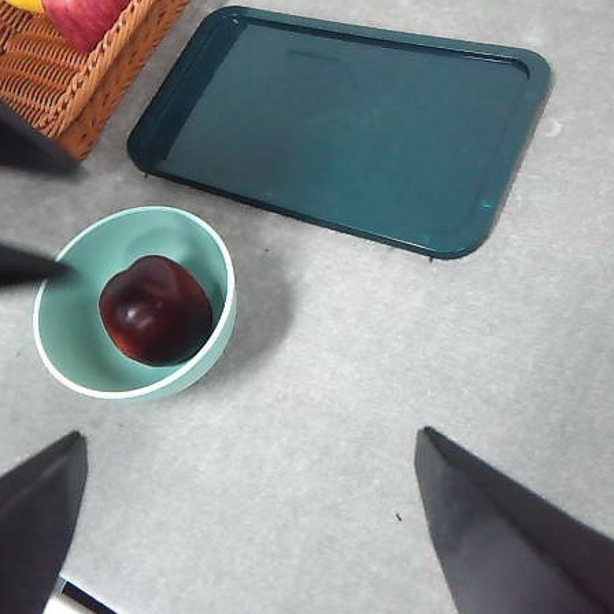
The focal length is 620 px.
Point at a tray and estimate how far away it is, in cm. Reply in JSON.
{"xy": [351, 124], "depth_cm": 42.5}
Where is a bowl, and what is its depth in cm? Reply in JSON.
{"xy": [76, 343], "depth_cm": 35.5}
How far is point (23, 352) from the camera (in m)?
0.416
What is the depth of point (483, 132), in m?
0.395
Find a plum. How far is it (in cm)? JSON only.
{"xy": [156, 310], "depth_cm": 33.2}
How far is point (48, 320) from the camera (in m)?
0.341
